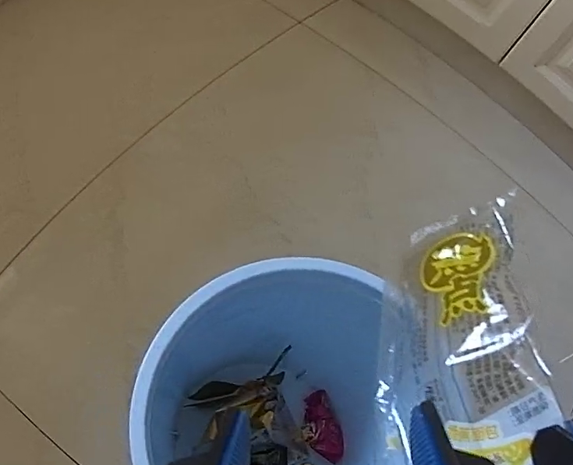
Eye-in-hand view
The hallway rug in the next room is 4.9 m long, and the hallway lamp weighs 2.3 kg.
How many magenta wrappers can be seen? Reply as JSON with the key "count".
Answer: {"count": 1}
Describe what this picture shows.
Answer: A clear plastic package with yellow printing is held beside a light blue bin with some rubbish in it, on a beige tiled floor near white cabinets.
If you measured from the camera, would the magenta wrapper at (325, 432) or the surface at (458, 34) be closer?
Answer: the magenta wrapper at (325, 432)
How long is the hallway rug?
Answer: The hallway rug is 4.9 m long.
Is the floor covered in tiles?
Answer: Yes, the floor is covered in beige tiles.
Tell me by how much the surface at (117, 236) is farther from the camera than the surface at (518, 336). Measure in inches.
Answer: ~16.7 inches
